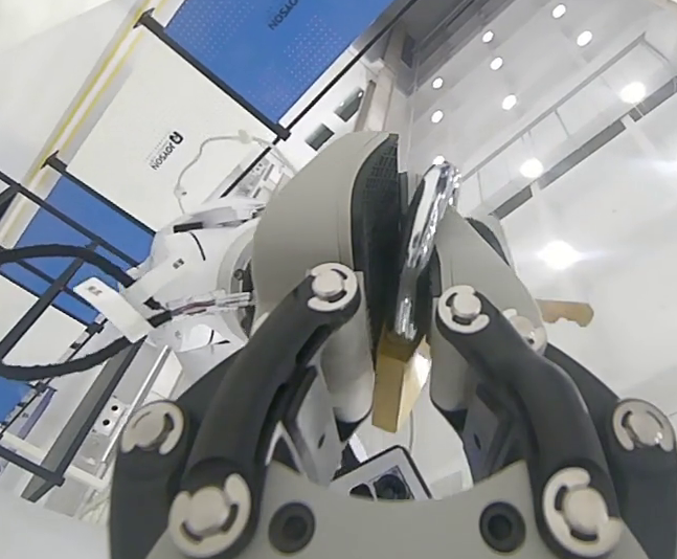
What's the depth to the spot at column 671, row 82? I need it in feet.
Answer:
27.3 feet
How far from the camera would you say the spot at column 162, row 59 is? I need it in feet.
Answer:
11.3 feet
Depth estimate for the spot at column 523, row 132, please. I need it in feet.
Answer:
32.9 feet
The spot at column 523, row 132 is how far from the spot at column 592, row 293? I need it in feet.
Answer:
12.4 feet
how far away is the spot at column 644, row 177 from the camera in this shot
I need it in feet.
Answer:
26.8 feet
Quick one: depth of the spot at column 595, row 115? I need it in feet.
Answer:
29.9 feet
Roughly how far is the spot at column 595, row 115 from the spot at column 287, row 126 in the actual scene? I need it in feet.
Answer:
26.8 feet
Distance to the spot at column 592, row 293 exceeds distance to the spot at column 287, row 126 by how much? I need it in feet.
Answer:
16.1 feet
